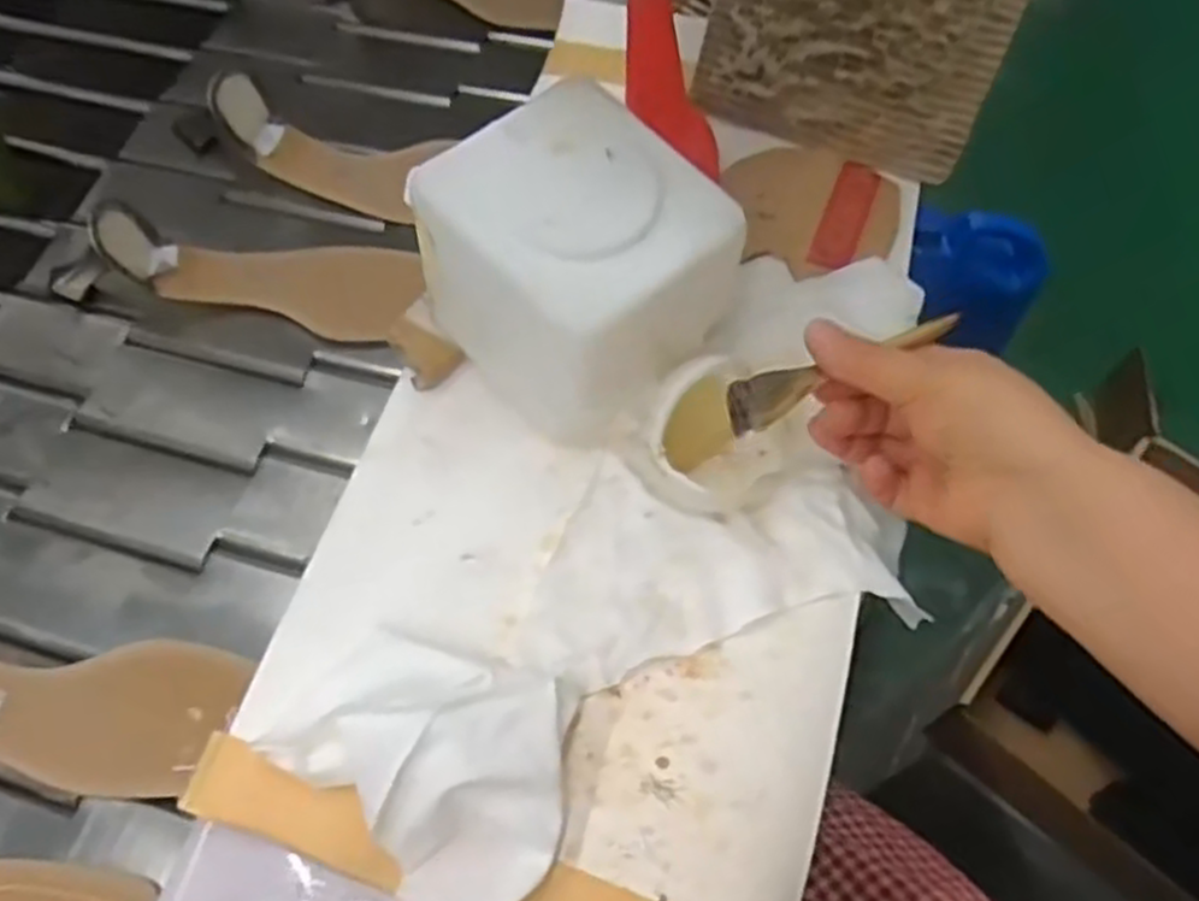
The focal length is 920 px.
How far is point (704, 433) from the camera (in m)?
0.414
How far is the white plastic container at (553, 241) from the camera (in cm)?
44.6
